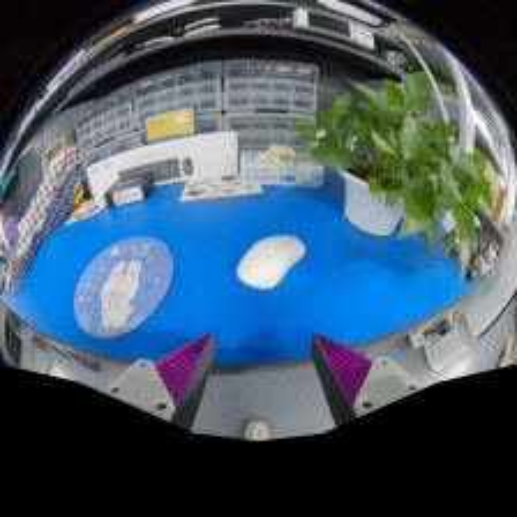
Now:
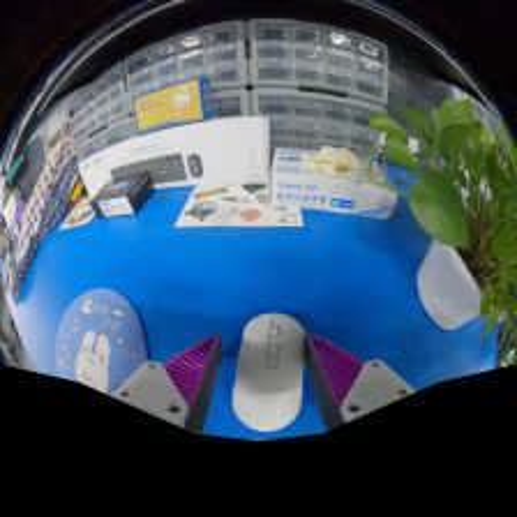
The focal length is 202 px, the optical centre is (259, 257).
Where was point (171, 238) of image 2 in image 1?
[177, 209]
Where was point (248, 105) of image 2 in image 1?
[221, 124]
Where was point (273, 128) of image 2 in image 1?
[239, 139]
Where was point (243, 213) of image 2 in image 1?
[224, 191]
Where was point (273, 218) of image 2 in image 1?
[244, 191]
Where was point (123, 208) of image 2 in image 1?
[135, 196]
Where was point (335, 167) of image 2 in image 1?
[280, 156]
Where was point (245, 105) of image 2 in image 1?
[220, 124]
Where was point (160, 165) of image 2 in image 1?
[161, 166]
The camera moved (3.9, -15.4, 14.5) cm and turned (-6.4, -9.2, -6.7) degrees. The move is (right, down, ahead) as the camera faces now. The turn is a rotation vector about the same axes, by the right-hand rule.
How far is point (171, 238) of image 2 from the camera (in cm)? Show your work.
Same point in image 1: (177, 209)
Lens distortion: too large to triangulate
Depth ≈ 29.7 cm
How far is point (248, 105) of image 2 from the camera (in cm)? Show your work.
Same point in image 1: (221, 124)
Lens distortion: too large to triangulate
Depth ≈ 30.7 cm
